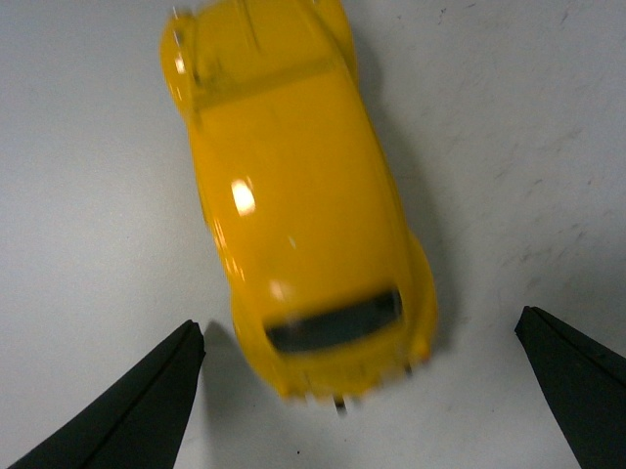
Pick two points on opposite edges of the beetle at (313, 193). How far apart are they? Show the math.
Real span ~ 3.9 cm
Edges: (207, 223), (390, 172)
Apparent span = sqrt((390 - 207)**2 + (223 - 172)**2) = 190 px
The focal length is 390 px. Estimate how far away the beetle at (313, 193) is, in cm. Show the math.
Distance from the camera = focal length * real span / apparent span = 390 * 3.9 / 190 = 8.0 cm
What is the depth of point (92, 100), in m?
0.11
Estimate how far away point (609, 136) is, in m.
0.11
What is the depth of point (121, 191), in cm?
10.8
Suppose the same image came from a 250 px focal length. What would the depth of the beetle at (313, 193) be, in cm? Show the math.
Distance from the camera = focal length * real span / apparent span = 250 * 3.9 / 190 = 5.1 cm
